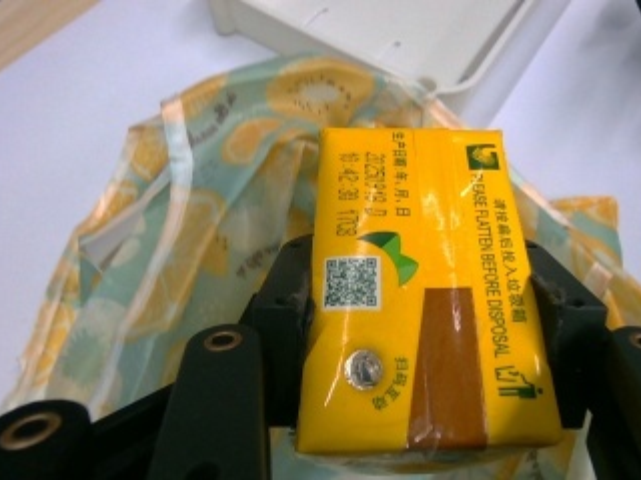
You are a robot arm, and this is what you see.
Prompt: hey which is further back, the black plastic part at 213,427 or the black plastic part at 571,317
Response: the black plastic part at 571,317

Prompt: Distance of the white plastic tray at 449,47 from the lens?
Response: 31.6 centimetres

